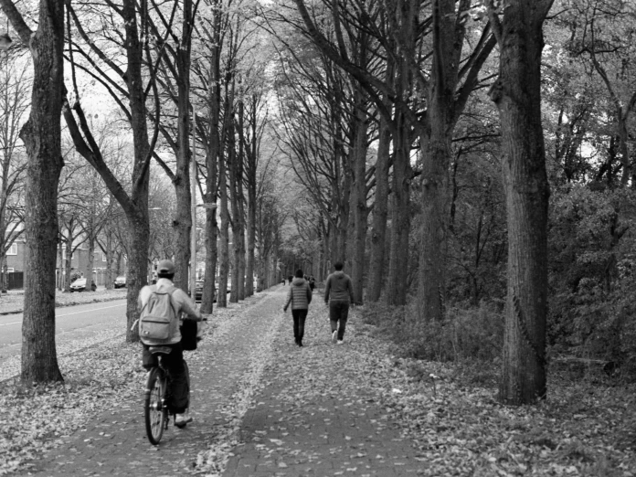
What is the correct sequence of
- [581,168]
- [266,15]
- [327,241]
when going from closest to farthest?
1. [266,15]
2. [581,168]
3. [327,241]

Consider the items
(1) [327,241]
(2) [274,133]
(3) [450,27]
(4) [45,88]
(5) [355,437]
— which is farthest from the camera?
(1) [327,241]

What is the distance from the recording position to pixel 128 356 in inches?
547

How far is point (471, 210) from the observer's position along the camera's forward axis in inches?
1101

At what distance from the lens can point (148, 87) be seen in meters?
15.3

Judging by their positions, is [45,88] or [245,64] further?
[245,64]

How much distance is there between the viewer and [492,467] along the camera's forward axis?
5.68 m

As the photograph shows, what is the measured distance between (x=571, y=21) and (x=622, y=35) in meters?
3.62

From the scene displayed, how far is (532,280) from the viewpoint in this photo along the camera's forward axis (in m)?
7.83

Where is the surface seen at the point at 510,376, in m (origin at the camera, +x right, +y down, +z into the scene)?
(2.18, 1.57, 7.89)

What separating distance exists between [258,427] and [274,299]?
37528 mm

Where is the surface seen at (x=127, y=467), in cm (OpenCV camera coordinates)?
(-170, 204, 624)

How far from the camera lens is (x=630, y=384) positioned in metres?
10.2

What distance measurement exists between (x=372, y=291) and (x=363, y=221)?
8.55 feet

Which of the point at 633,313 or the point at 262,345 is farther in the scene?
the point at 262,345

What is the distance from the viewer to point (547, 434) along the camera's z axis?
6343 mm

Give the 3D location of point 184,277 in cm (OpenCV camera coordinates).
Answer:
(-371, 108, 1938)

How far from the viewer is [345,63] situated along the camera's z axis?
46.0 ft

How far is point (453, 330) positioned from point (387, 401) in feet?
11.7

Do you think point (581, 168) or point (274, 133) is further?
point (274, 133)

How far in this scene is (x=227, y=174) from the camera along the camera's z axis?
3886 centimetres

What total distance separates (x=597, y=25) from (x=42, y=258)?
486 inches

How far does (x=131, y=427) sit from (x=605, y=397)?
5.72 metres
